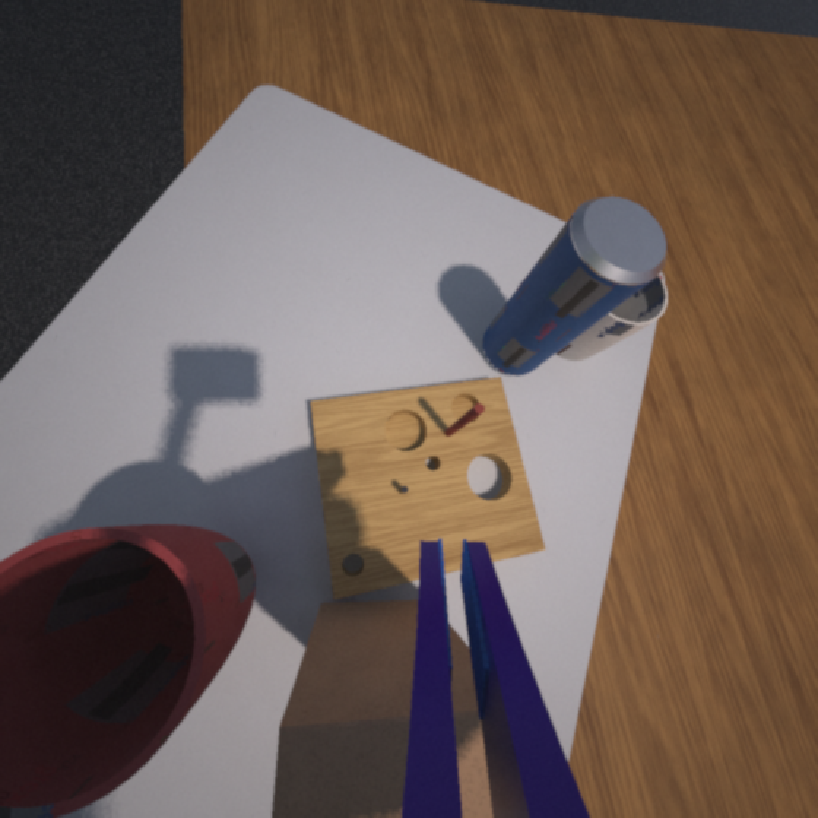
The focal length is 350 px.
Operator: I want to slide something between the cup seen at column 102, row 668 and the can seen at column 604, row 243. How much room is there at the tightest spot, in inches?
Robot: 8 inches
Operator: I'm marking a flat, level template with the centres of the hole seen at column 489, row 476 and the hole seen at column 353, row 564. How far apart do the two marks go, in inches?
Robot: 4 inches
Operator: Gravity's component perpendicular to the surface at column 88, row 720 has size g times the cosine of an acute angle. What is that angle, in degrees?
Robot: 88°
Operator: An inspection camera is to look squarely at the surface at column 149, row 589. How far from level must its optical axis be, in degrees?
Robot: 16°
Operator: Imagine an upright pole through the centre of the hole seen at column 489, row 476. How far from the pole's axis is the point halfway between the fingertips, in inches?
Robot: 3 inches
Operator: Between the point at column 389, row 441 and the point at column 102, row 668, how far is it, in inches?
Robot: 7 inches
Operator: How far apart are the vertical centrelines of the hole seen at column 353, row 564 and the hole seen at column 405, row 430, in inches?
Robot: 4 inches
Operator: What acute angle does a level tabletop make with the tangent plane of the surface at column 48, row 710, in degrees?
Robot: 88°
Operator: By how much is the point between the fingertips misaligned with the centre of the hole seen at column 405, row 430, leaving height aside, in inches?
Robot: 3 inches
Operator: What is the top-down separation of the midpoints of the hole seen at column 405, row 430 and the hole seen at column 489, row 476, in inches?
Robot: 3 inches
